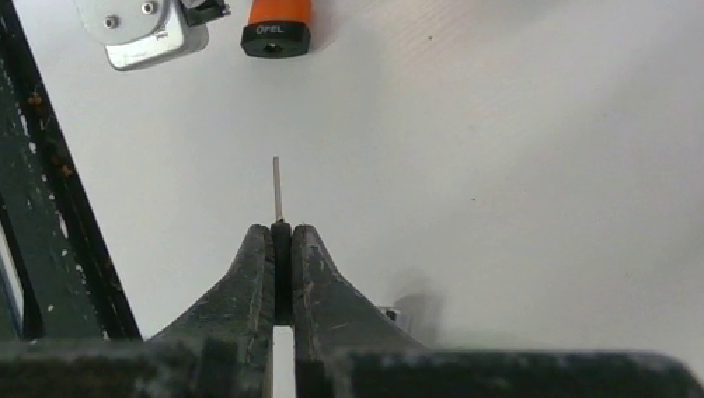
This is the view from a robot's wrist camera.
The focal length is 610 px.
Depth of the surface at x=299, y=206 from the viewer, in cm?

38.6 cm.

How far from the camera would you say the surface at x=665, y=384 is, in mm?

36 mm.

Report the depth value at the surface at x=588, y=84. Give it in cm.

36.8 cm.

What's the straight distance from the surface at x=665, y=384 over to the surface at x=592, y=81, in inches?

14.3 in.

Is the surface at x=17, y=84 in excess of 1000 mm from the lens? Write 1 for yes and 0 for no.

0

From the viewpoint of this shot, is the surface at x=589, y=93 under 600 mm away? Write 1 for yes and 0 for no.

1

